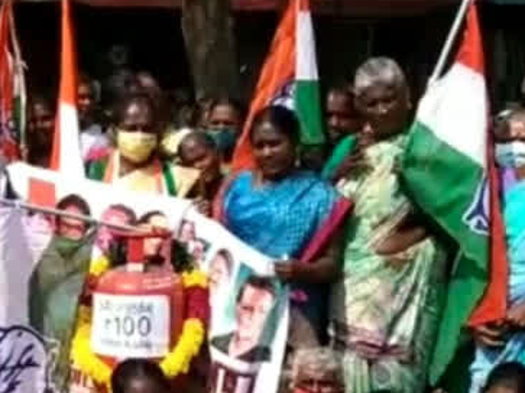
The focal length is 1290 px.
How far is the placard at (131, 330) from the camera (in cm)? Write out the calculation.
Opposite edges: (91, 326), (170, 326)
True span ≈ 27.6 cm
Apparent span = 170 − 91 = 79 px
Distance = focal length × true span ÷ apparent span = 1290 × 27.6 ÷ 79 = 450.7 cm
